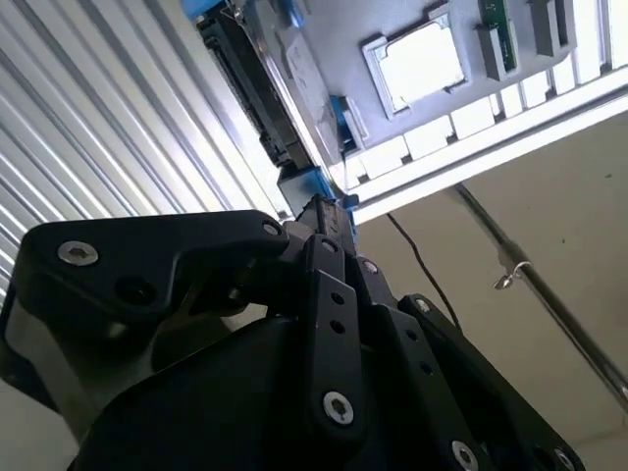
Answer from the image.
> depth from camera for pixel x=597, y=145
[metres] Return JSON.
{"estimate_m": 1.164}
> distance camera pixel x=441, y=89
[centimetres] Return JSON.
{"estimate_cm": 28.4}
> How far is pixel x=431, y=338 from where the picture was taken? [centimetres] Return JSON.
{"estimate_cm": 10.1}
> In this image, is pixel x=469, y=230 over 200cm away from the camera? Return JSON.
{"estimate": false}
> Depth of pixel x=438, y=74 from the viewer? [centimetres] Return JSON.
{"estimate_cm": 26.8}
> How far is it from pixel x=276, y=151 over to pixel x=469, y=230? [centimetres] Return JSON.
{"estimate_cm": 126.4}
